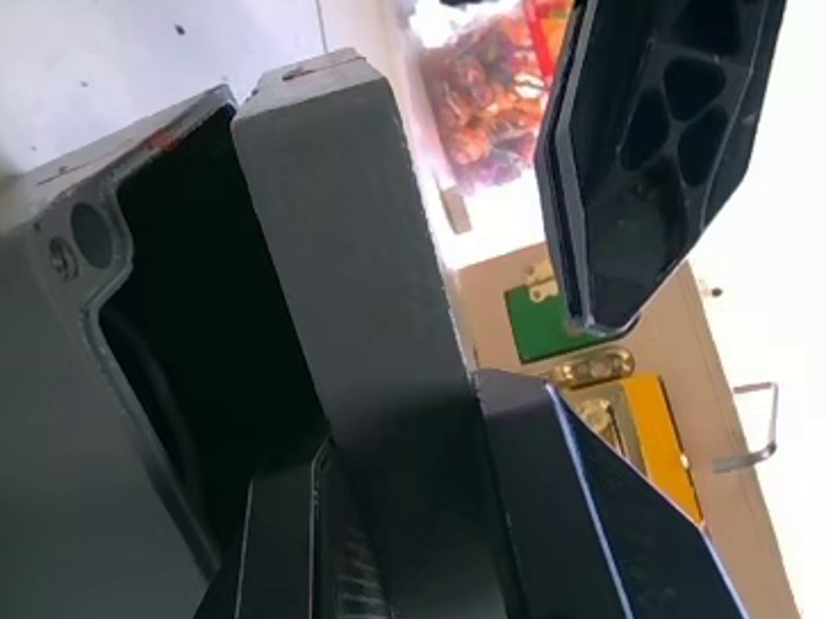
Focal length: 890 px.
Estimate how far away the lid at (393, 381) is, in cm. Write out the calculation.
Actual span ≈ 1.5 cm
Edges: (321, 404), (464, 360)
Span in pixels = √((464 - 321)² + (404 - 360)²) = 150 px
Distance = focal length × actual span / span in pixels = 890 × 1.5 / 150 = 8.9 cm
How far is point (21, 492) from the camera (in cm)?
9.6
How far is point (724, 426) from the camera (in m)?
0.442
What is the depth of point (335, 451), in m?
0.091
